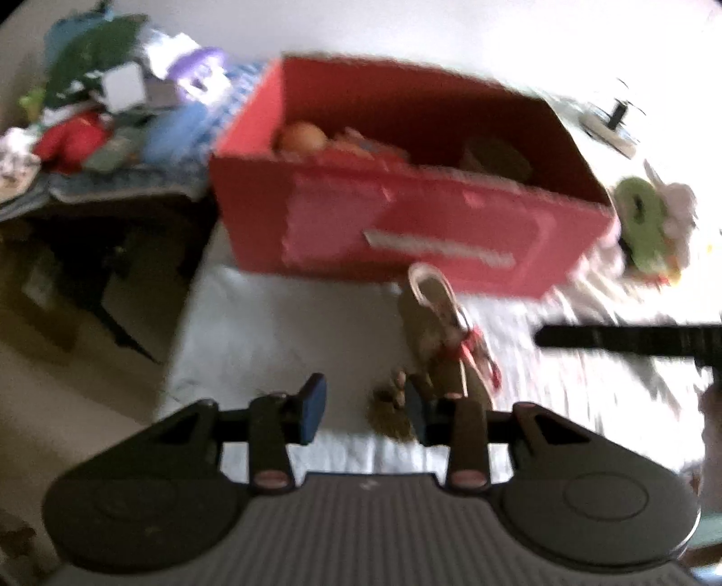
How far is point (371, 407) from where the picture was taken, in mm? About 248 mm from the camera.
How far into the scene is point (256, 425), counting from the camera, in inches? Somewhere near 3.2 in.
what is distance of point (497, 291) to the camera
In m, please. 0.296 m.
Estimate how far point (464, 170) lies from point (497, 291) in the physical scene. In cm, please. I'd say 13.7 cm.
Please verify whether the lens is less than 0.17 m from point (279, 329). No
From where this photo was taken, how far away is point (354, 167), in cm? Depth: 19.0 cm.
